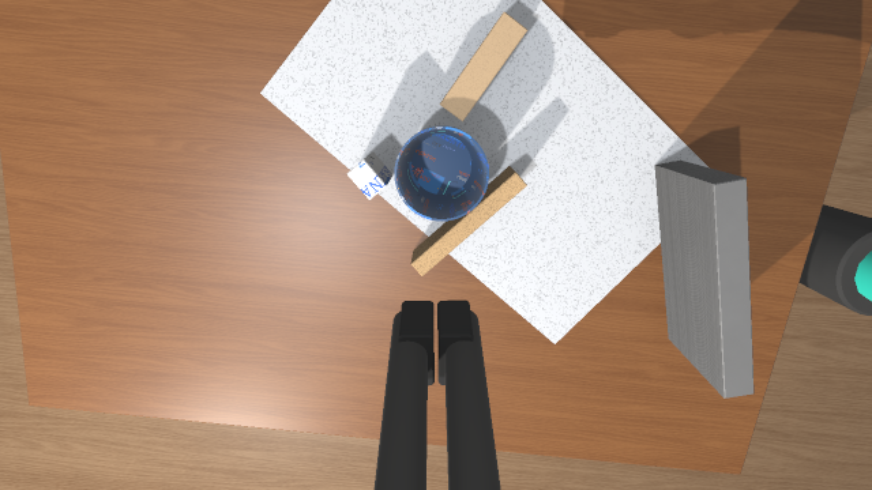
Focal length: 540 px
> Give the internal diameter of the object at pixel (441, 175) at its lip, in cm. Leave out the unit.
7.4
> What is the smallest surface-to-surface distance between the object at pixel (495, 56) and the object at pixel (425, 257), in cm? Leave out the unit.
6.3
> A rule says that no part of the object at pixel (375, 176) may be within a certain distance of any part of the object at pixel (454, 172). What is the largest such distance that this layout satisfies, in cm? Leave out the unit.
0.8
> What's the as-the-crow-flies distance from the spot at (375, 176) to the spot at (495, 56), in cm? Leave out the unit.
13.6
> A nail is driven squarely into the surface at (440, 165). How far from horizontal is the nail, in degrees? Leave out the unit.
90
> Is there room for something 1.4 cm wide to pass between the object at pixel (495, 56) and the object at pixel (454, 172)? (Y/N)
N
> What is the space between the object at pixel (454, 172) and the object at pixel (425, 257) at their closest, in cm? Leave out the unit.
0.5
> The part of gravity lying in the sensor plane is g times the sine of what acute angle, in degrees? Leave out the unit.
16
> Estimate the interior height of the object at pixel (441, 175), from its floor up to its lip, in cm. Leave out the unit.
6.5
